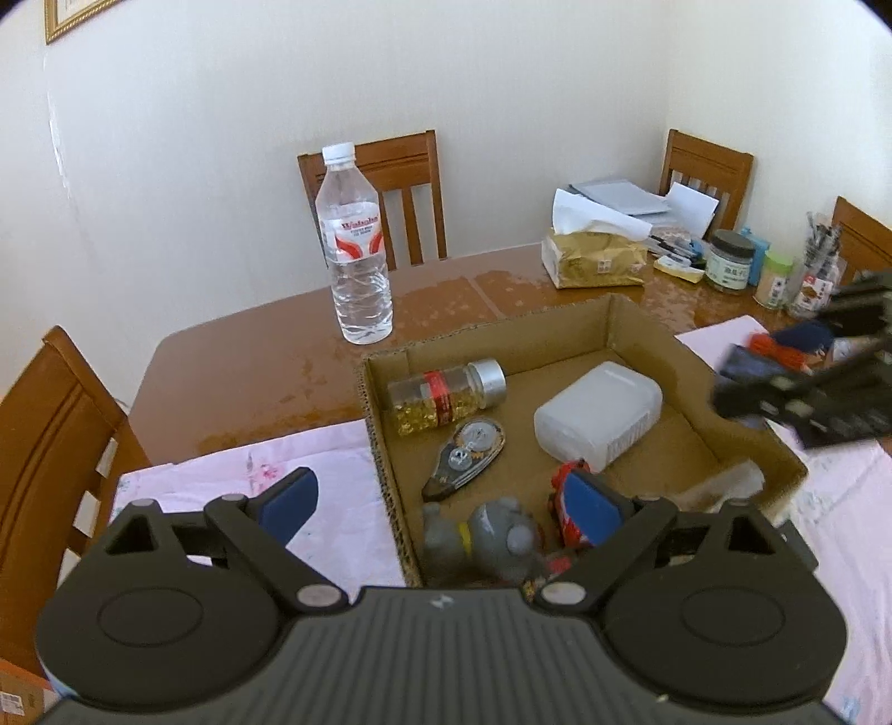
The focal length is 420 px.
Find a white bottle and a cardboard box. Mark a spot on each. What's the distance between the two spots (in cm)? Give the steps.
White bottle: at (348, 209), depth ≈ 37.8 cm
Cardboard box: at (546, 348), depth ≈ 38.2 cm
Difference across the image ≈ 23.4 cm
Depth difference = 38.2 - 37.8 = 0.4 cm
Distance = sqrt(difference across the image^2 + depth difference^2) = sqrt(23.4^2 + 0.4^2) = 23.4 cm
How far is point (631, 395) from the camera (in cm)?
28.5
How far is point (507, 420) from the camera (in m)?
0.344
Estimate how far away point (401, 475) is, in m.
0.306
